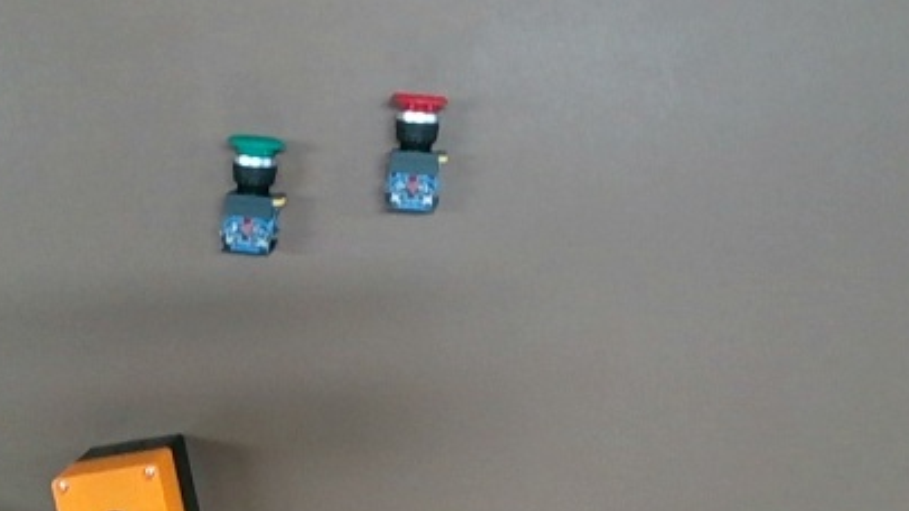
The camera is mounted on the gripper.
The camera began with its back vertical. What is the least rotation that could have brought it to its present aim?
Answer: roughly 83°
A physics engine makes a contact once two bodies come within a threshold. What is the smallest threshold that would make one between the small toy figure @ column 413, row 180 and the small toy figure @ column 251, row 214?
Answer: roughly 0.070m
